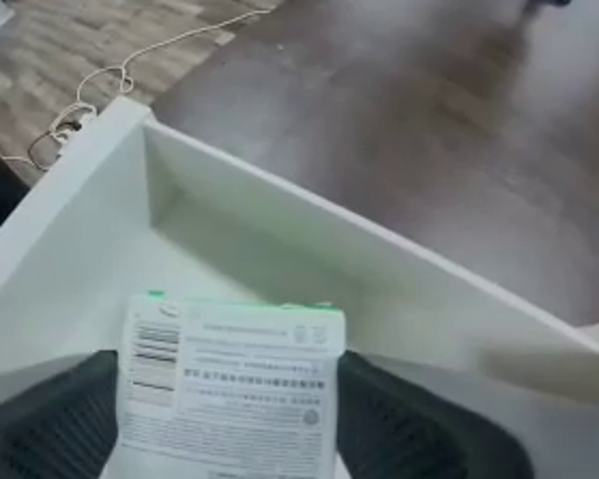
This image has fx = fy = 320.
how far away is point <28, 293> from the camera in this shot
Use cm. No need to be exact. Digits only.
9
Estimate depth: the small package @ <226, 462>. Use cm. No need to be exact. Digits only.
7
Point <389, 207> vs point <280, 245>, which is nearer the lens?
point <280, 245>
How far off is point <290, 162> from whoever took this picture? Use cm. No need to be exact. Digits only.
18
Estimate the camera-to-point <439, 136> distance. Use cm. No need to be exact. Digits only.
20
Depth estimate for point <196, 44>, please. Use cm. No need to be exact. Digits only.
123
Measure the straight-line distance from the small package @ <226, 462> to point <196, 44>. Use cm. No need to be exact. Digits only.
155
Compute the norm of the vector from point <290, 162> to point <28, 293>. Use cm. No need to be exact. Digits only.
15
